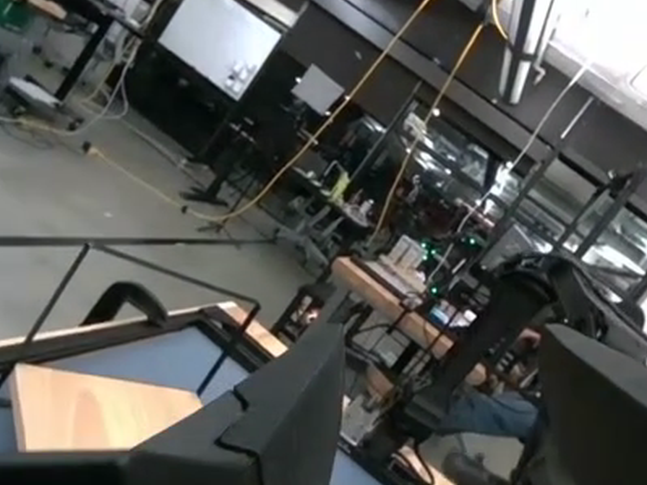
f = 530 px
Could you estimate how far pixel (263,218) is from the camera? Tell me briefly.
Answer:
Pixel (263,218) sits about 3.71 m away.
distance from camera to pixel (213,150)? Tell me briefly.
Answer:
Pixel (213,150) sits about 3.70 m away.
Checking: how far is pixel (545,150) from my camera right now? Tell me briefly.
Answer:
It's about 3.33 m away.
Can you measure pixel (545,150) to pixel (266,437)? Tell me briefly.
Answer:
3.64 m
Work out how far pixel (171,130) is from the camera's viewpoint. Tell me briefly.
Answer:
3.75 m from the camera.
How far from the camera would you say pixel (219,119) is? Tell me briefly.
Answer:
It's 3.69 m away.
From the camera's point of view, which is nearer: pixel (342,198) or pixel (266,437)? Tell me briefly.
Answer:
The closer one is pixel (266,437).
